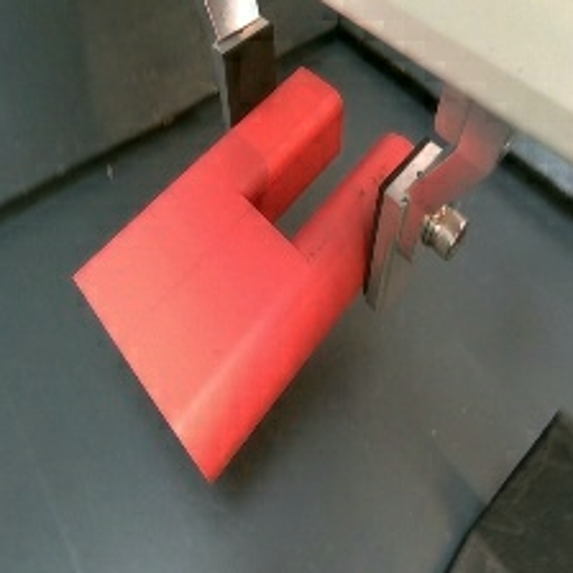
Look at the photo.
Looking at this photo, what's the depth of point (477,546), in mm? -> 129 mm
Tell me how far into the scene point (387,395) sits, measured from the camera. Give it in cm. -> 16.0 cm
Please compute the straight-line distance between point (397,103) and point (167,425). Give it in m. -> 0.203 m
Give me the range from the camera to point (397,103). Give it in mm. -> 256 mm
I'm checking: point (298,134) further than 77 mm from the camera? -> yes
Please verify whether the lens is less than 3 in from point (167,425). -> no
